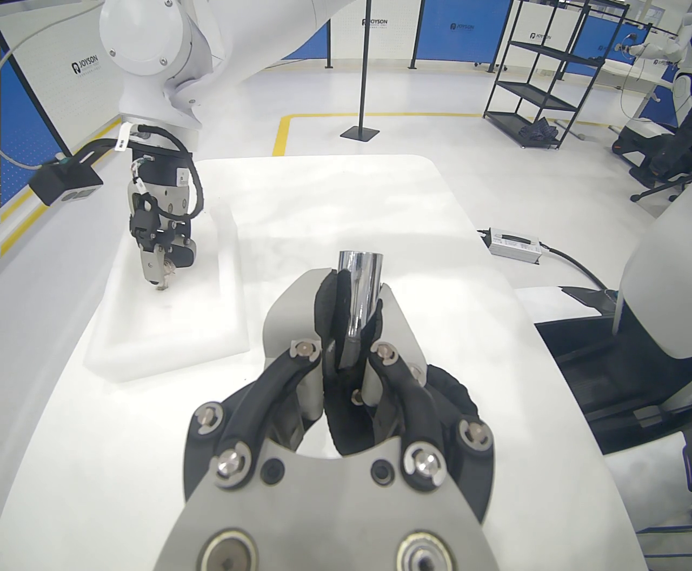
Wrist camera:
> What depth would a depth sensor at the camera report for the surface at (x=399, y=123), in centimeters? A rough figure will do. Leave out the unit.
254
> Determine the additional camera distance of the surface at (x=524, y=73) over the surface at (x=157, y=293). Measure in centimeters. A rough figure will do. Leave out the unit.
378
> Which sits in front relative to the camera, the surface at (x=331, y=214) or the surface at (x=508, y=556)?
surface at (x=508, y=556)
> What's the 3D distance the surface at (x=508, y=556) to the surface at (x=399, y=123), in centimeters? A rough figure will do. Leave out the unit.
306
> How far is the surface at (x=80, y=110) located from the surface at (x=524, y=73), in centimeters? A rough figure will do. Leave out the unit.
635
